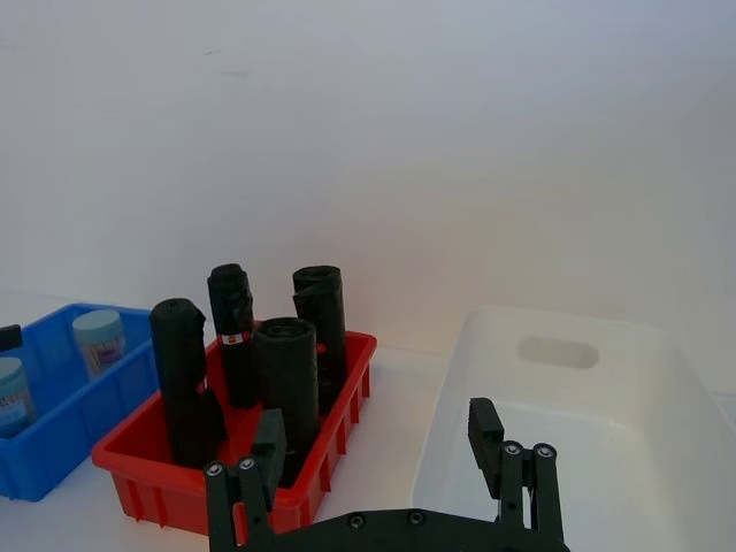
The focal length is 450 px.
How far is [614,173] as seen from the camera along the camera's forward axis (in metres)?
0.466

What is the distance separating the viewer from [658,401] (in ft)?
1.361

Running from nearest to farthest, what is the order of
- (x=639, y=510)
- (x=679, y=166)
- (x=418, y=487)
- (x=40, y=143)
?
(x=418, y=487), (x=639, y=510), (x=679, y=166), (x=40, y=143)

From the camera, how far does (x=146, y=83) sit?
0.582 metres

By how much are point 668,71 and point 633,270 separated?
20.1 cm

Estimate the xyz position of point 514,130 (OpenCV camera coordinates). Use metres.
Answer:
(0.158, -0.155, 0.479)

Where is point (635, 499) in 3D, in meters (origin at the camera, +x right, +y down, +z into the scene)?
(0.225, 0.187, 0.375)

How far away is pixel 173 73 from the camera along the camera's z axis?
1.861ft

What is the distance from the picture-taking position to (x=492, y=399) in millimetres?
499

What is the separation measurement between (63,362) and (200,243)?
0.231 metres

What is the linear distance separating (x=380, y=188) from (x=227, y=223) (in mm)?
225

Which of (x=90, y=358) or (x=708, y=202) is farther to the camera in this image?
(x=90, y=358)

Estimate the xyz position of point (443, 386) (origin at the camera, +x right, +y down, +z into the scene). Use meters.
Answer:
(0.059, 0.084, 0.345)

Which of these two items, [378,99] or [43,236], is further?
[43,236]

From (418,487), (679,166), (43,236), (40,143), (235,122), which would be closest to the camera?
(418,487)

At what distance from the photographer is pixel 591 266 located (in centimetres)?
50.8

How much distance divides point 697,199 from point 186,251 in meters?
0.632

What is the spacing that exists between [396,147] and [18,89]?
1.814ft

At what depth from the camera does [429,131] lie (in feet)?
1.658

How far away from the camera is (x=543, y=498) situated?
12.3cm

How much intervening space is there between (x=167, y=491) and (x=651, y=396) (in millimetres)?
435

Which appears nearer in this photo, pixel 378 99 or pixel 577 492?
pixel 577 492

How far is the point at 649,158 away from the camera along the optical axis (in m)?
0.452
